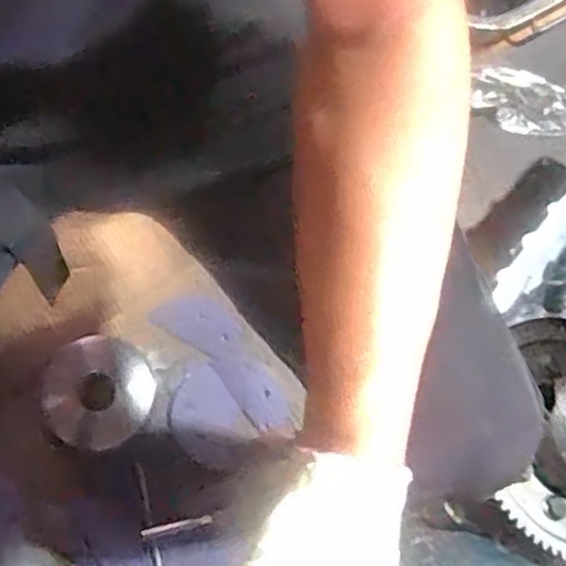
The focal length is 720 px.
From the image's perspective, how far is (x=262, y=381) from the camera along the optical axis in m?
0.908

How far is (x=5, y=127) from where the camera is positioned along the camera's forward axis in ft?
1.421

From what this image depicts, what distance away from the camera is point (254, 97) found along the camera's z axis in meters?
0.446

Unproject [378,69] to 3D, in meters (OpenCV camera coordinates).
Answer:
(0.045, -0.102, 0.343)

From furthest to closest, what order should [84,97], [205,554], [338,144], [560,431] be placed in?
[205,554]
[560,431]
[84,97]
[338,144]

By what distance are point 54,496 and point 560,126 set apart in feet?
2.789

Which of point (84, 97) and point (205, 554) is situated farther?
point (205, 554)

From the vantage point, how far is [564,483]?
724 millimetres

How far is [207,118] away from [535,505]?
50.3 cm

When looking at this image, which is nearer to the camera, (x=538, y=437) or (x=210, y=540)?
(x=538, y=437)

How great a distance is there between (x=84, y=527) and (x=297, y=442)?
578 mm

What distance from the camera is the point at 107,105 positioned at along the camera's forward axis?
0.447 metres

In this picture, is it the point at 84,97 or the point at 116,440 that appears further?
the point at 116,440

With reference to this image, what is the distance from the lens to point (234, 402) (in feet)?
2.965

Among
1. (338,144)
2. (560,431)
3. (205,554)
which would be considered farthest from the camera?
(205,554)

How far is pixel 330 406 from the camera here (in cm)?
35.5

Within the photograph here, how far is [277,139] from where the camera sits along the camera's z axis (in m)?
0.448

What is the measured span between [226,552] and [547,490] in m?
0.348

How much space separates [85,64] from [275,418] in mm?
558

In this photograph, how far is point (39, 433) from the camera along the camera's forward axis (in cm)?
86.0

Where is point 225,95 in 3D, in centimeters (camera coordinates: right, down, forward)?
(-3.7, -12.0, 44.8)

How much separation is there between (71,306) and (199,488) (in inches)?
10.39

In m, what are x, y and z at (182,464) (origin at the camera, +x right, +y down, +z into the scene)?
(-0.122, 0.213, 0.874)
